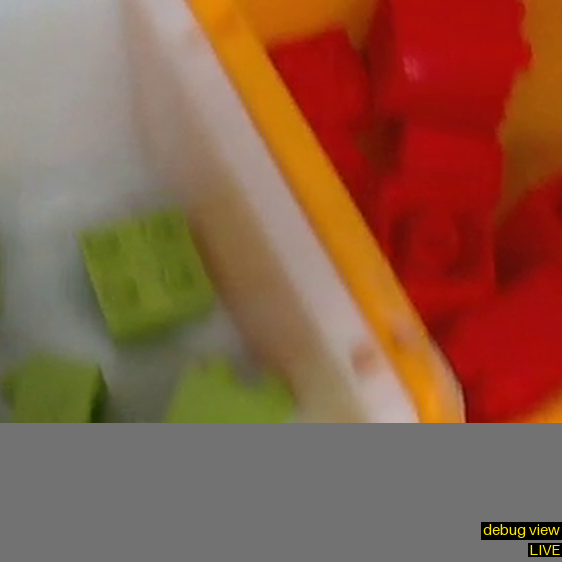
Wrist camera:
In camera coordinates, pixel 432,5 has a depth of 23.8 cm.
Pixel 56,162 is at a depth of 26.1 cm.
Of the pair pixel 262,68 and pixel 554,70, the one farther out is pixel 554,70.
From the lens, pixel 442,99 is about 24.6 cm away.
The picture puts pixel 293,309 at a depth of 18.7 cm.
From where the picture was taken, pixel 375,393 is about 16.9 cm away.
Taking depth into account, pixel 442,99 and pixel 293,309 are 9.4 cm apart.
